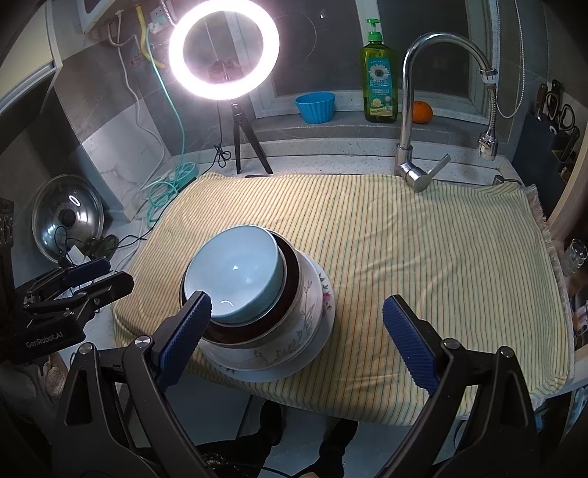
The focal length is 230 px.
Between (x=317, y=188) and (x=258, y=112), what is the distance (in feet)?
1.358

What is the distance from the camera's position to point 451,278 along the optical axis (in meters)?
0.273

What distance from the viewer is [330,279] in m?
0.324

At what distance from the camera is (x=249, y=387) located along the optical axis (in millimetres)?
251

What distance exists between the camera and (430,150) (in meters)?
0.497

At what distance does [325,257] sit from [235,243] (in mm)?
154

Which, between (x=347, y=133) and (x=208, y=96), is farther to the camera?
(x=347, y=133)

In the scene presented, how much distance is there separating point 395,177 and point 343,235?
7.41 inches

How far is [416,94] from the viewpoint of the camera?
52.0cm

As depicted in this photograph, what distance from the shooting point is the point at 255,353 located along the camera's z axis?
0.790ft

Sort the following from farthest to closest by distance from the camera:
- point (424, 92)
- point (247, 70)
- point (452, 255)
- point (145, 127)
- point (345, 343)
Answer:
point (145, 127)
point (424, 92)
point (247, 70)
point (452, 255)
point (345, 343)

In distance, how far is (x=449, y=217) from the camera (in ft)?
1.121

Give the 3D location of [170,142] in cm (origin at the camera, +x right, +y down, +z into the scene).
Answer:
(-47.1, -34.4, 71.7)

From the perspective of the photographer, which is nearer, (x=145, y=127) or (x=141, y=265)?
(x=141, y=265)

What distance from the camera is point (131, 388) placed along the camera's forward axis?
0.043 metres

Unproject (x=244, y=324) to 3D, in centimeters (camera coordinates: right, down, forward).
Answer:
(-4.5, 8.2, 18.9)

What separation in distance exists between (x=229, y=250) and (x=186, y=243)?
246 millimetres
